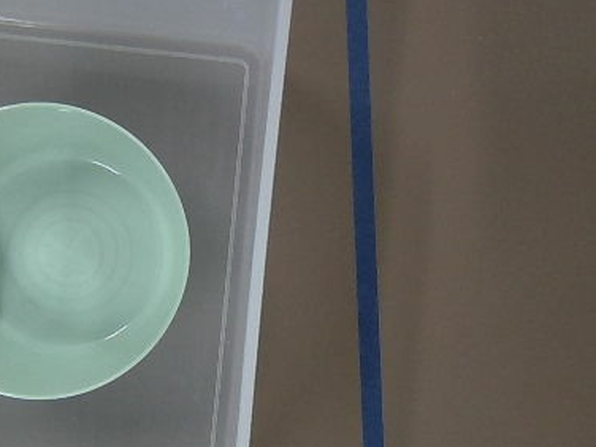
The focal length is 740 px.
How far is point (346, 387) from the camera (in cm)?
35.0
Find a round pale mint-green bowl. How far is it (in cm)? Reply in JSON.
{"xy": [43, 232], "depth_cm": 34.3}
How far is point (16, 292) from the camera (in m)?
0.343
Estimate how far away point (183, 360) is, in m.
0.347
